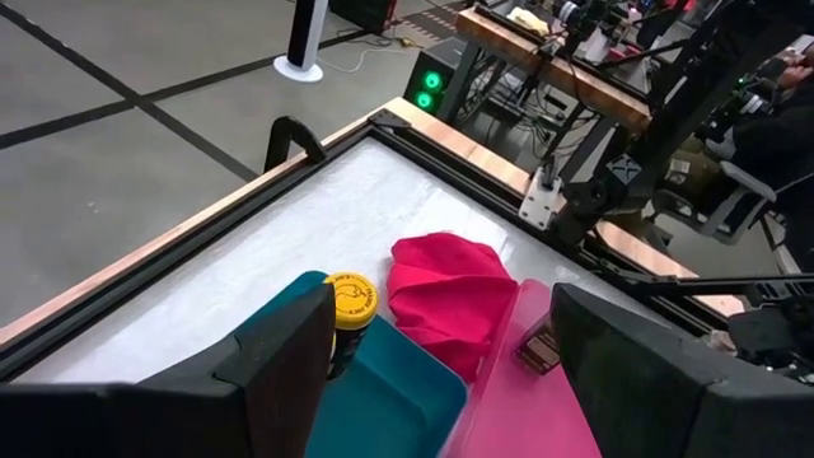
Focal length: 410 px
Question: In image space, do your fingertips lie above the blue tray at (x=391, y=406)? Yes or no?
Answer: Yes

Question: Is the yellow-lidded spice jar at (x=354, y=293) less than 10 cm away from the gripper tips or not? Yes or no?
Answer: No

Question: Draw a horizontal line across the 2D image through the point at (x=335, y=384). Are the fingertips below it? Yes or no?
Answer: No

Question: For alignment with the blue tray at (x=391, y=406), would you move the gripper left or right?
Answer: Left

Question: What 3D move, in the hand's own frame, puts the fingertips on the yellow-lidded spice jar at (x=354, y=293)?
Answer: Left: 56 mm, down: 105 mm, forward: 200 mm

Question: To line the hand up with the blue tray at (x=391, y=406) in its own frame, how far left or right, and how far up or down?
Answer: Left: 29 mm, down: 236 mm

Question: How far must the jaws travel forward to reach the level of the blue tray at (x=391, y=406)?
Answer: About 217 mm

